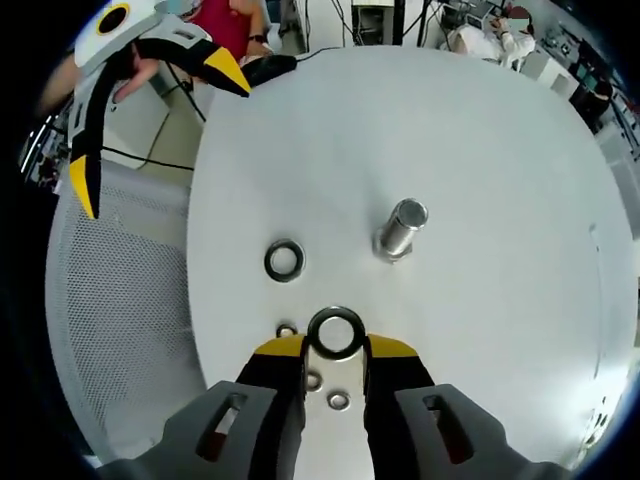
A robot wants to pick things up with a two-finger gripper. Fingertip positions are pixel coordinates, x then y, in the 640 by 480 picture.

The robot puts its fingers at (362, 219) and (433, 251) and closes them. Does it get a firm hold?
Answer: Yes

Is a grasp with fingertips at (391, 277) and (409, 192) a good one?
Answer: Yes

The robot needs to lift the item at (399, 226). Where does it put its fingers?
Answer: [[376, 267], [420, 200]]

